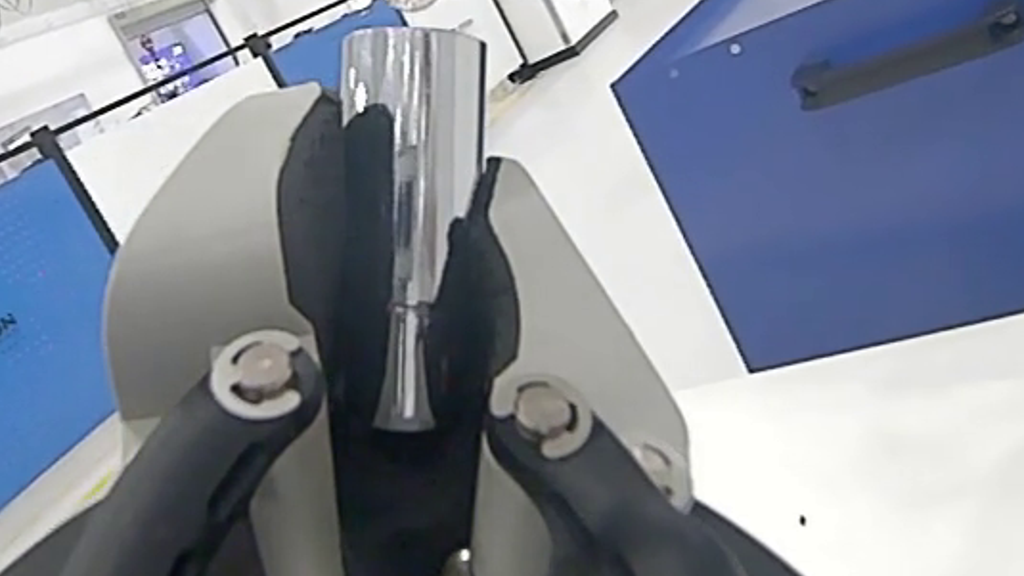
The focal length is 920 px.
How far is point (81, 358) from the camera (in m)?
3.521
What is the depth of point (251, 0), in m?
7.094
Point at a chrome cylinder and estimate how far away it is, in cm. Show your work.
Location: (422, 75)
Edge pixels: (413, 27), (413, 431)
Span in the image = 431 - 27 = 404 px
True span ≈ 5.1 cm
Distance = focal length × true span / span in the image = 920 × 5.1 / 404 = 11.6 cm
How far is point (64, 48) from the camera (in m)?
6.808
